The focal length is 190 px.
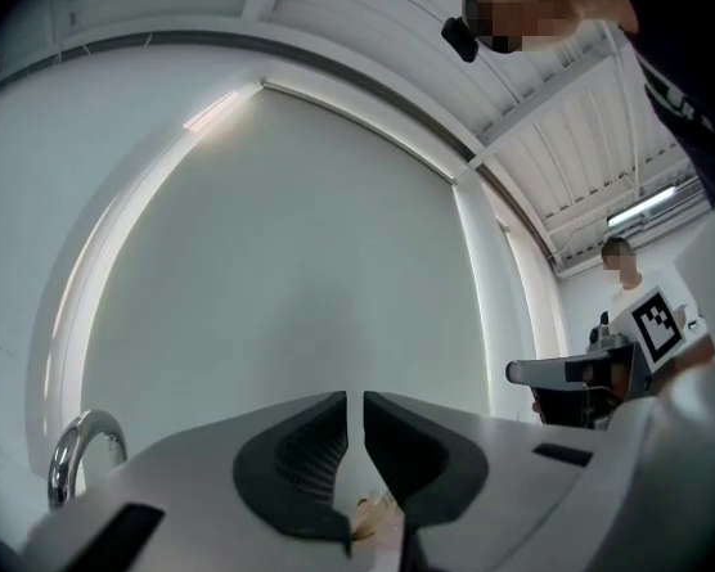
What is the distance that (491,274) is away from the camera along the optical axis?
3.628 ft

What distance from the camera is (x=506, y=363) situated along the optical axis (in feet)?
2.88

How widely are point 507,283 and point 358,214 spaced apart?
97.5 centimetres

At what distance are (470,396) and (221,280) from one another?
1.06 m

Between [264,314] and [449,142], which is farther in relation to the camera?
[449,142]

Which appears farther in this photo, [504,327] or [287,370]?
[504,327]

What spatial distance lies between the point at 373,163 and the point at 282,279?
2.839 feet

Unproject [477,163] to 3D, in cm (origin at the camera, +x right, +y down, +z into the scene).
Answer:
(109.0, -113.6, 146.8)

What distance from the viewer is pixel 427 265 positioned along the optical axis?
0.88 metres

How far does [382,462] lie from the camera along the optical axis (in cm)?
7.9

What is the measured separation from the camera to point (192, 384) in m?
0.31

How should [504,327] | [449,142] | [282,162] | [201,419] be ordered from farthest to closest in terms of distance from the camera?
[449,142], [504,327], [282,162], [201,419]

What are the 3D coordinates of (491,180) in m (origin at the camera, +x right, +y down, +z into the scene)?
(1.433, -1.156, 1.723)

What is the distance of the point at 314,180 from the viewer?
0.71 meters

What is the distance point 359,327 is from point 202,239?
51.0cm

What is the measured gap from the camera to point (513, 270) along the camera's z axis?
3.718 feet

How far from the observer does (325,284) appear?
22.67 inches
